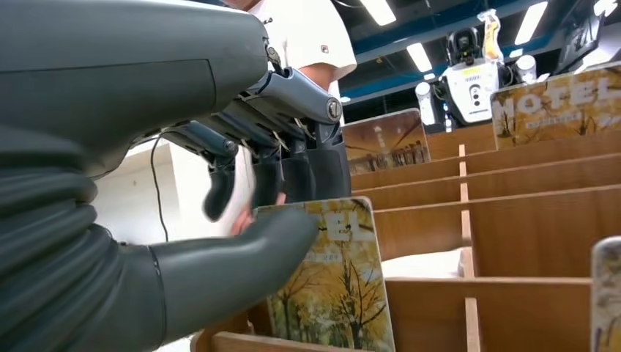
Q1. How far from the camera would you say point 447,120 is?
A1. Maybe 180.6 cm.

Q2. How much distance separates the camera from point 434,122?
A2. About 181.8 cm.

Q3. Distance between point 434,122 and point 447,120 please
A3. It comes to 6.9 cm.

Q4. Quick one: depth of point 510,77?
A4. About 168.6 cm.

